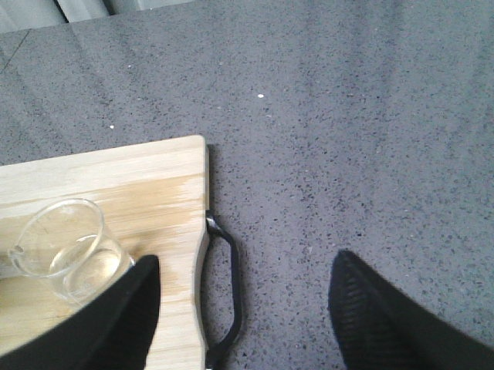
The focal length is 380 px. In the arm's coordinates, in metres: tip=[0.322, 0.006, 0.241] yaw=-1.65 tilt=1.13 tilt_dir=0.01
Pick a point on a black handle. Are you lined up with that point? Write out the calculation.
Black handle: at (217, 351)
Where the gripper would land, going straight down: below the picture
Error right in the picture ~ -0.041 m
Error up in the picture ~ 0.019 m
Picture right, in the arm's axes = (cos(yaw), sin(yaw)) = (cos(-1.65), sin(-1.65)) = (-0.079, -0.997)
Picture up, in the arm's axes = (-sin(yaw), cos(yaw)) = (0.997, -0.079)
Move = error right * picture right + error up * picture up = -0.041 * (-0.079, -0.997) + 0.019 * (0.997, -0.079) = (0.022, 0.039) m
Goal = tip + move = (0.322, 0.006) + (0.022, 0.039) = (0.344, 0.045) m
Distance to move = sqrt(0.022**2 + 0.039**2) = 0.045 m
Lined up (within 0.02 m)? 0.045 >= 0.02, so no
